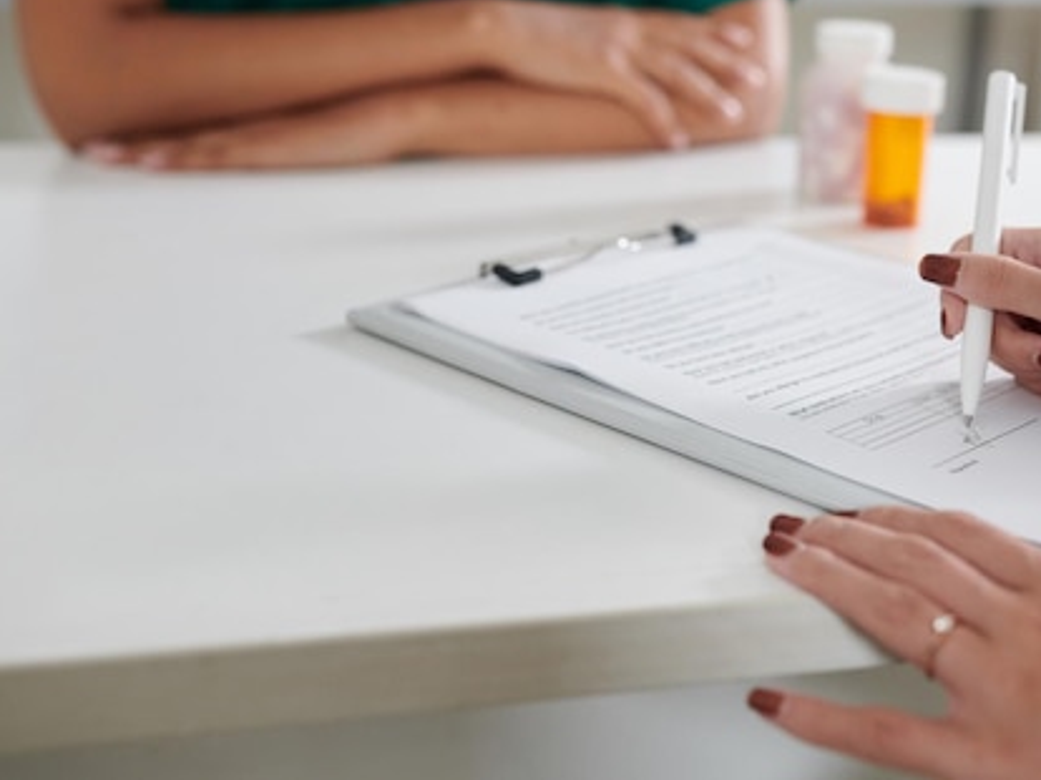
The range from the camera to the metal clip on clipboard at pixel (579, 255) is 99.8cm.
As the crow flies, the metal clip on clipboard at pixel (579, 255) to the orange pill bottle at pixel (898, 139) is 16.7cm.
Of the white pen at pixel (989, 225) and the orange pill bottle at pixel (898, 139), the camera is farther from the orange pill bottle.
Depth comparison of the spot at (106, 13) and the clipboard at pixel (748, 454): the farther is the spot at (106, 13).
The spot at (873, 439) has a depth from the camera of 82.9cm.
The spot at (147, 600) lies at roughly 73.2cm from the camera.
